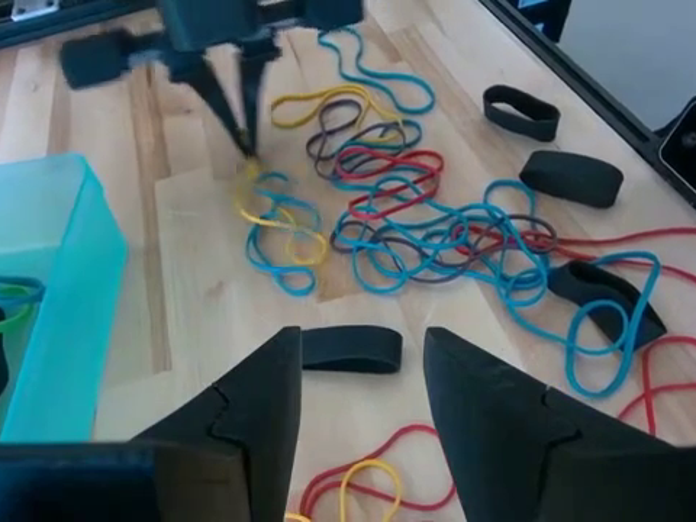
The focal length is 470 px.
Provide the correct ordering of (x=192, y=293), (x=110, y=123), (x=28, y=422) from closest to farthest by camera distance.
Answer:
1. (x=28, y=422)
2. (x=192, y=293)
3. (x=110, y=123)

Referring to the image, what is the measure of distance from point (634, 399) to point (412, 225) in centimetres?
14.6

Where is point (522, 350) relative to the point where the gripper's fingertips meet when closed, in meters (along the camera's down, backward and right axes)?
(0.026, -0.135, 0.085)

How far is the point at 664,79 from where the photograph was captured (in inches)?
14.27

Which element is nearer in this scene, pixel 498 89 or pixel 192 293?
pixel 192 293

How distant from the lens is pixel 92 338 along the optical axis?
9.73 inches

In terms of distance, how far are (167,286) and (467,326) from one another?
0.18 m

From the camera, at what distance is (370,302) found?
0.880 ft

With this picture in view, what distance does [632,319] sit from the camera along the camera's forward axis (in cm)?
23.1

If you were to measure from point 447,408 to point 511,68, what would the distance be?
0.36 meters

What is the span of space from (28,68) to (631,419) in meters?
0.57

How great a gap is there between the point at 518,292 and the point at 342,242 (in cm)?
10.5

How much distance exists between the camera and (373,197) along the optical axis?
31.2 centimetres

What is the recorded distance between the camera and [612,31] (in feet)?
1.35

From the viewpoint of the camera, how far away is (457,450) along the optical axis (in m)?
0.09

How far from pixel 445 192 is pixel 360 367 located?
0.443 feet

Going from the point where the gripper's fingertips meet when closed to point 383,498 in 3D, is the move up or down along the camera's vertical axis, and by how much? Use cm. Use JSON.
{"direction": "down", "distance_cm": 8.6}

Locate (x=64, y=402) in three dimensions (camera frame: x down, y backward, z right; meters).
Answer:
(0.067, -0.214, -0.135)

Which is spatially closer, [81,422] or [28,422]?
[28,422]

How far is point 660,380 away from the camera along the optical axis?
0.753 ft

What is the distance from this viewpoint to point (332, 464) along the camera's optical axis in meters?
0.22

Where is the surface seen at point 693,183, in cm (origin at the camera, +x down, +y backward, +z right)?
(-4.4, -27.9, 19.8)

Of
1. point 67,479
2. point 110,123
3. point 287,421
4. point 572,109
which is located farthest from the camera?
point 110,123

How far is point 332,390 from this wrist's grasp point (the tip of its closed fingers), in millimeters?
138

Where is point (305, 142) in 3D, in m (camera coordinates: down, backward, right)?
(-0.088, -0.350, -0.032)

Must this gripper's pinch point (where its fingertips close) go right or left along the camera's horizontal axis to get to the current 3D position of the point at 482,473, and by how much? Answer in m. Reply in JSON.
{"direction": "right", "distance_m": 0.018}

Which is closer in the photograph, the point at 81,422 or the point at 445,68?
the point at 81,422
